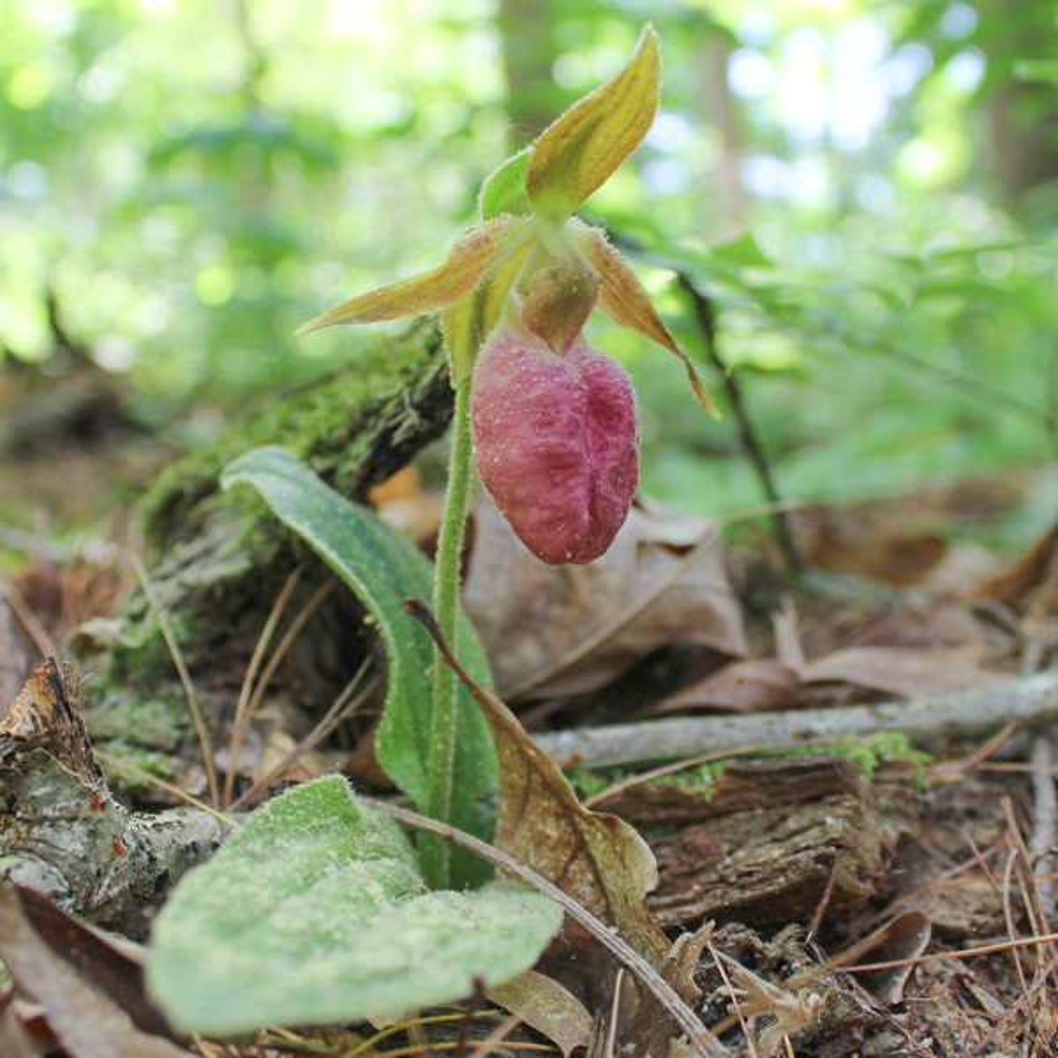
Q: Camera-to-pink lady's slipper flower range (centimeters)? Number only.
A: 32.1
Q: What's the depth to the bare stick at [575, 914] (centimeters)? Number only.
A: 31.6
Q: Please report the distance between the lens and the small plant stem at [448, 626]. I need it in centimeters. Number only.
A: 35.1
